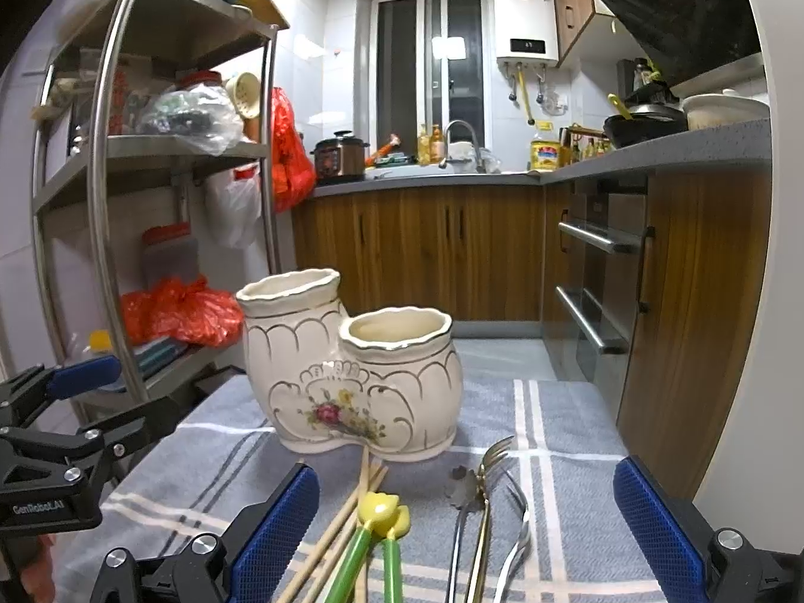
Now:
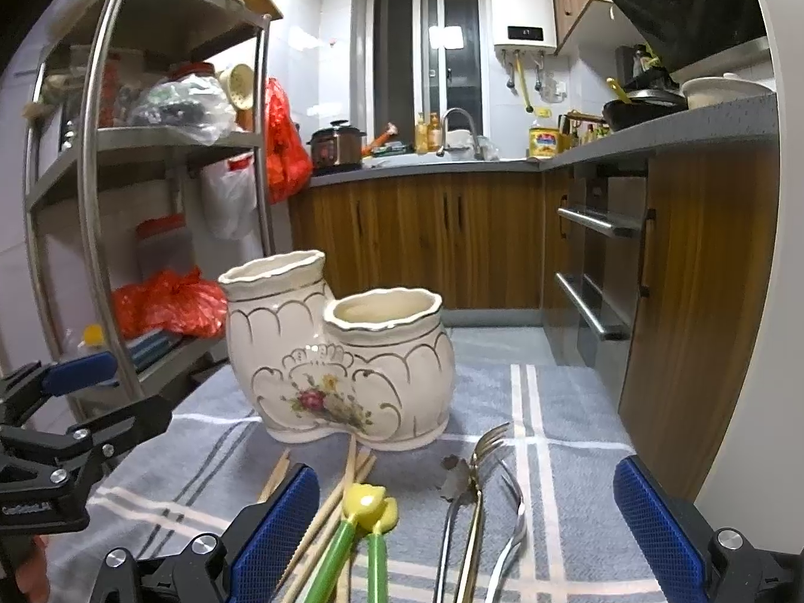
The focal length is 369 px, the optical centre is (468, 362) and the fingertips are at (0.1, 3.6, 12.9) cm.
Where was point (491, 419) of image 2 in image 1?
[496, 432]
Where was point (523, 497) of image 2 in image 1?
[528, 505]
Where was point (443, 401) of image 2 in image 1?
[451, 416]
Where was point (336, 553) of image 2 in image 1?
[353, 557]
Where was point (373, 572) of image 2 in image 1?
[389, 575]
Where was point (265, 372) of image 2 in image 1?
[283, 386]
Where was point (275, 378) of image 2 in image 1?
[293, 392]
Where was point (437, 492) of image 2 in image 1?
[447, 501]
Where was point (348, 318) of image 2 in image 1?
[363, 336]
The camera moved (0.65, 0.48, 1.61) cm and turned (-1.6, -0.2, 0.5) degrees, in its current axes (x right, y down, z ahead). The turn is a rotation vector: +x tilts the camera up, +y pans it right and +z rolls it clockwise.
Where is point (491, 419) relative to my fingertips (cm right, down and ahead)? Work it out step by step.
Same point in image 1: (496, 432)
Lens distortion: small
Corrected for the turn = (496, 432) rotated by (1.6, 0.2, -0.5) degrees = (498, 421)
Disparity in x = 498 − 491 = 7 px, too small to triangulate
Depth by eye ≈ 28.4 cm
Right of the camera = (x − centre x) × depth / focal length = (491 − 468) × 28.4 / 369 = 1.8 cm
Down from the camera = (y − centre y) × depth / focal length = (419 − 362) × 28.4 / 369 = 4.4 cm
From the fingertips = (right, down, depth) − fingertips = (1.8, 4.4, 28.4) − (0.1, 3.6, 12.9) = (1.7, 0.8, 15.5) cm
Between the fingers? no
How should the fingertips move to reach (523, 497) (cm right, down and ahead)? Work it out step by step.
Same point in image 1: (528, 505)
Lens distortion: small
Corrected for the turn = (528, 505) rotated by (1.6, 0.2, -0.5) degrees = (530, 493)
Disparity in x = 530 − 523 = 7 px, too small to triangulate
Depth by eye ≈ 21.3 cm
Right of the camera ≈ 3.4 cm
Down from the camera ≈ 8.3 cm
From the fingertips = (right, down, depth) − fingertips = (3.4, 8.3, 21.3) − (0.1, 3.6, 12.9) = (3.3, 4.7, 8.4) cm
Between the fingers? no
